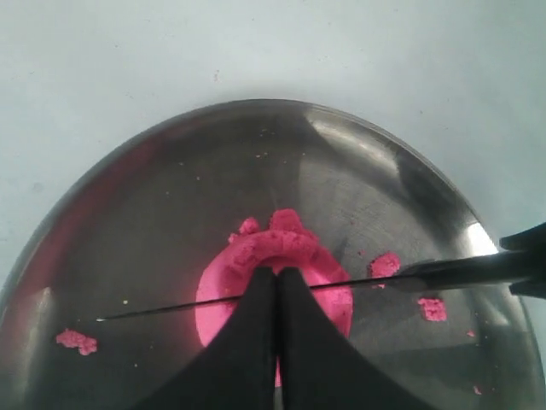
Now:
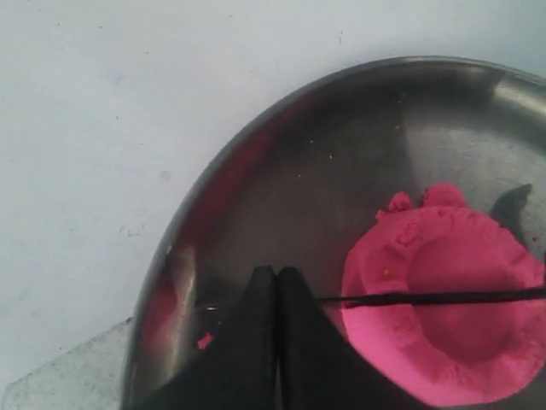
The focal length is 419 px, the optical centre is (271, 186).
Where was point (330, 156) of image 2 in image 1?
[196, 179]
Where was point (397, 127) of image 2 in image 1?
[256, 158]
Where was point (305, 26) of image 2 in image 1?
[186, 61]
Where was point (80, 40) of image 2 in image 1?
out of view
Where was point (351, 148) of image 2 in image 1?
[216, 172]
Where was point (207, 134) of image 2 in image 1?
[83, 151]
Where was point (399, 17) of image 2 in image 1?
[269, 63]
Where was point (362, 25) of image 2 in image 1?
[236, 66]
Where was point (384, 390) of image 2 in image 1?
on the gripper
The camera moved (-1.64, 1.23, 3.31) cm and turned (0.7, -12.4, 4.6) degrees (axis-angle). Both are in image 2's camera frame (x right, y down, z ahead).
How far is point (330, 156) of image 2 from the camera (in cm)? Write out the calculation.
In image 1: (196, 179)
Lens distortion: small
Corrected for the turn = (196, 179) rotated by (-0.7, 12.4, -4.6) degrees = (287, 187)
Shift in x = 287 - 330 = -43 px
Pixels from centre = 287 - 271 = 16 px
Depth = (focal length * move right - pixels from centre * move ahead) / shift = (419 * (-1.64) - 16 * 3.31) / (-43) = (-687.16 - 52.96) / (-43) = -740.12 / (-43) = 17.2 cm
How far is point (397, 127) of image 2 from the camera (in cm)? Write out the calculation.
In image 1: (256, 158)
Lens distortion: small
Corrected for the turn = (256, 158) rotated by (-0.7, 12.4, -4.6) degrees = (345, 160)
Shift in x = 345 - 397 = -52 px
Pixels from centre = 345 - 271 = 74 px
Depth = (focal length * move right - pixels from centre * move ahead) / shift = (419 * (-1.64) - 74 * 3.31) / (-52) = (-687.16 - 244.94) / (-52) = -932.1 / (-52) = 17.9 cm
